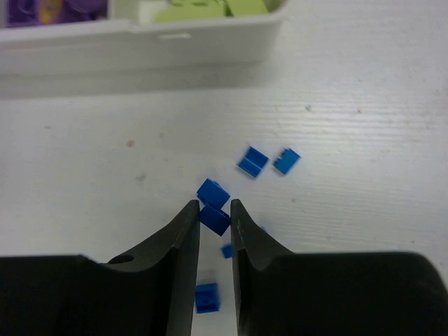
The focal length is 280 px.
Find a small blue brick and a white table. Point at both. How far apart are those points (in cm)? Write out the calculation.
Small blue brick: pixel (215, 219), depth: about 18.6 cm
White table: pixel (364, 105), depth: about 18.4 cm
Gap in the image plane: about 12.6 cm
Depth gap = 18.6 - 18.4 = 0.2 cm
Straight-line distance = sqrt(gap in the image plane^2 + depth gap^2) = sqrt(12.6^2 + 0.2^2) = 12.6 cm
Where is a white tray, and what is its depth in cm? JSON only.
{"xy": [140, 42], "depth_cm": 15.6}
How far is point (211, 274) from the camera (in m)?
0.19
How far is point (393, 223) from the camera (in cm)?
17.9
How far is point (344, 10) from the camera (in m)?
0.19
